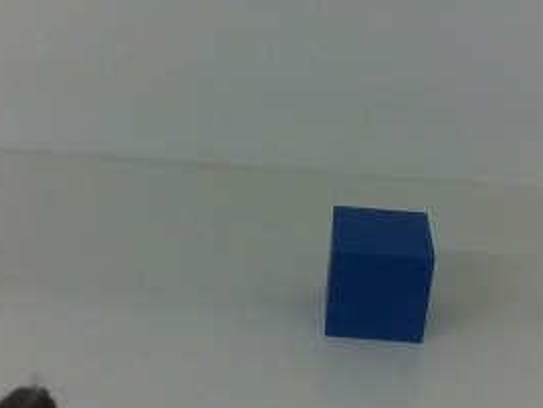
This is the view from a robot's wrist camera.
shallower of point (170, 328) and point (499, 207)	Point (170, 328)
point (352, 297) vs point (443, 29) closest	Point (352, 297)
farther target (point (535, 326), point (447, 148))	Point (447, 148)
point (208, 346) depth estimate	45.2 cm
